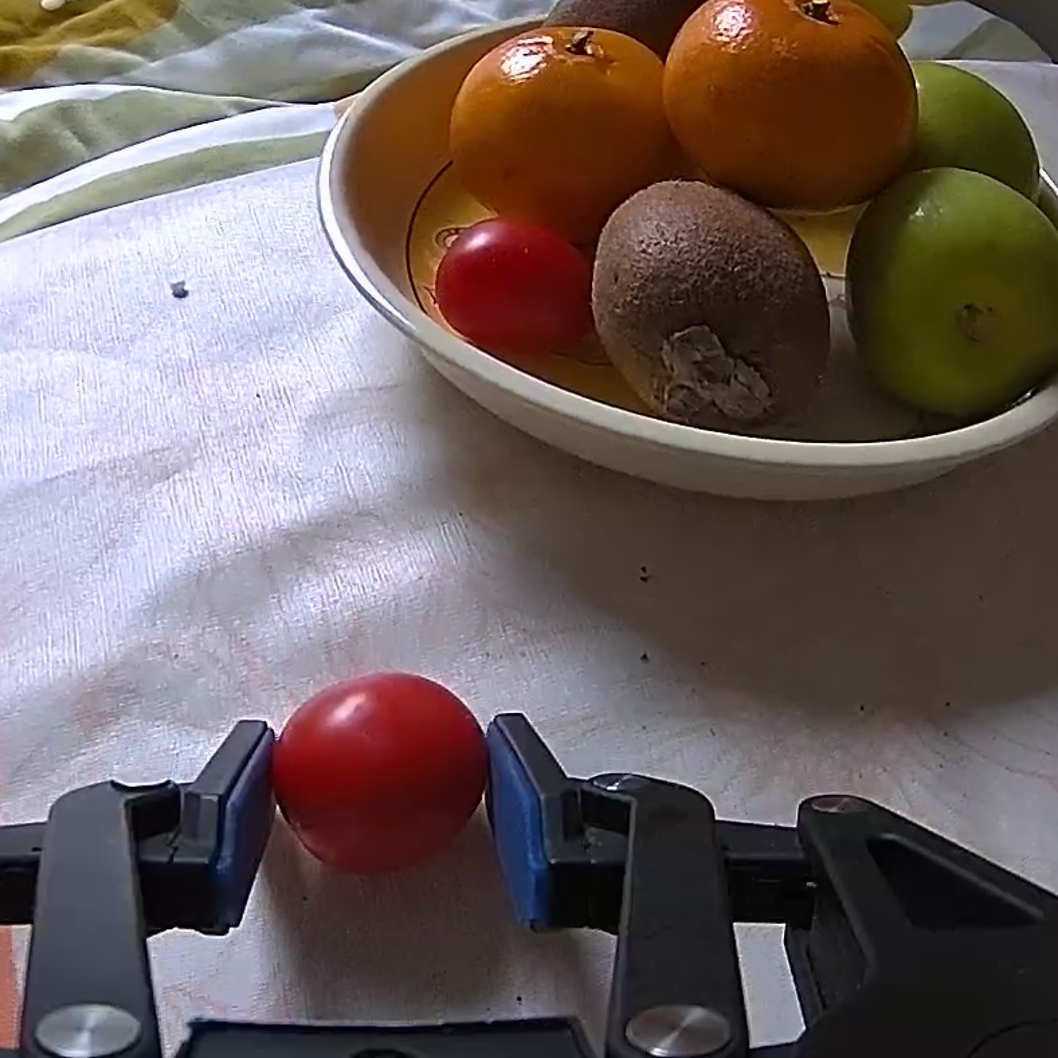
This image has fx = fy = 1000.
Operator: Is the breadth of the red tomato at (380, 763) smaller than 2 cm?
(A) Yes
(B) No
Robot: (B) No
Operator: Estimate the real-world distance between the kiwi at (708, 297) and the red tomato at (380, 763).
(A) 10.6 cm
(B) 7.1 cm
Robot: (A) 10.6 cm
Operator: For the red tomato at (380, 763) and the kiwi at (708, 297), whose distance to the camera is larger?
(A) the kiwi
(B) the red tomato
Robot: (A) the kiwi
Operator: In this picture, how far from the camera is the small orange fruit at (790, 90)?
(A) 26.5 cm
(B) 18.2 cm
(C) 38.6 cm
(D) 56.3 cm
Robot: (B) 18.2 cm
